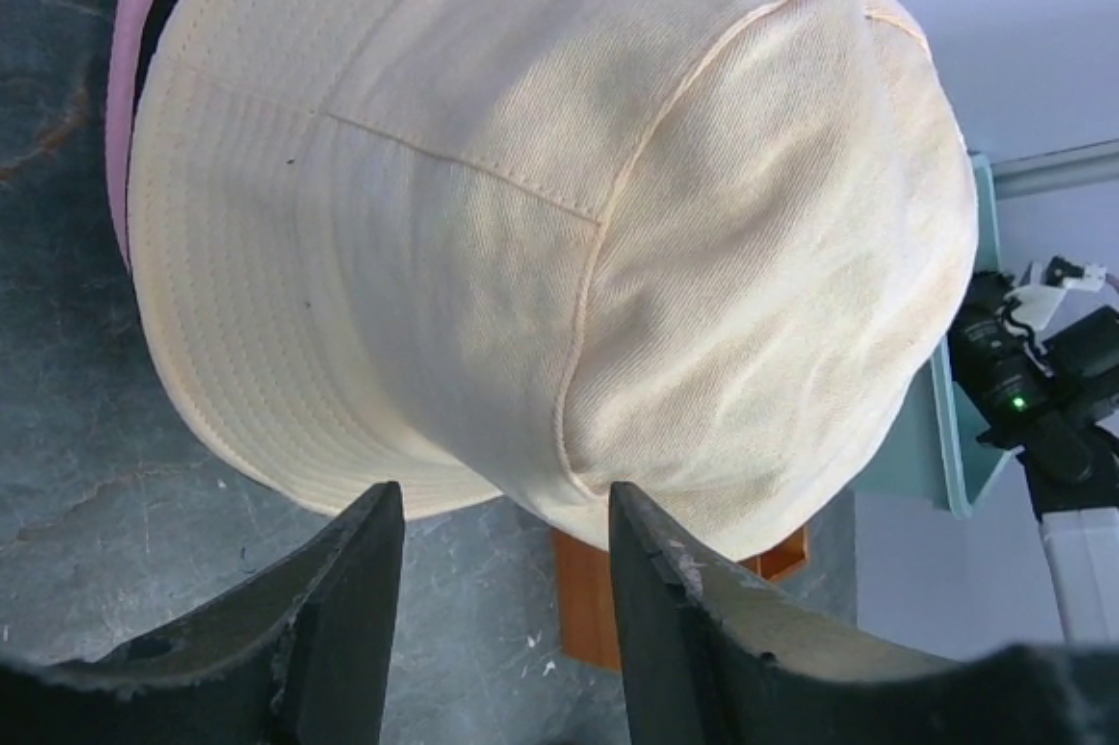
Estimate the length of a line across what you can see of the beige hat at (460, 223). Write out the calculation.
Actual span ≈ 23.0 cm
Endpoints: (130, 195), (970, 268)
Apparent span = √((970 - 130)² + (268 - 195)²) = 843 px
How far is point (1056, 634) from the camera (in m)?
0.736
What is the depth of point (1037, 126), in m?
0.604
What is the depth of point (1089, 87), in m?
0.516
